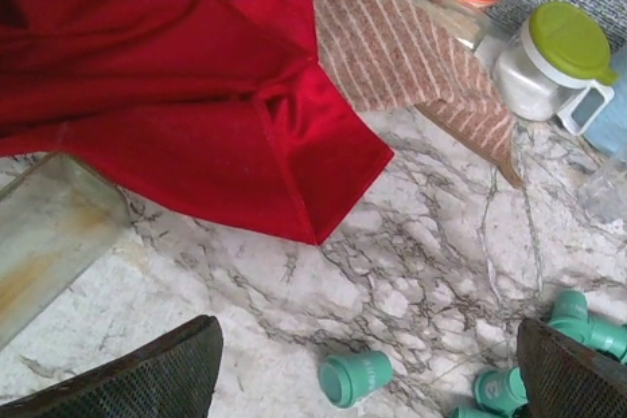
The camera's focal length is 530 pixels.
(1) If the image is split into two equal columns numbered 0 and 1 from the right, which holds the red cloth near (105, 53), column 1 or column 0?
Solution: Column 1.
(2) If an object sitting exactly at the photo's centre swapped places with the red cloth near (105, 53), which way would that object move, left or right?
Solution: Left.
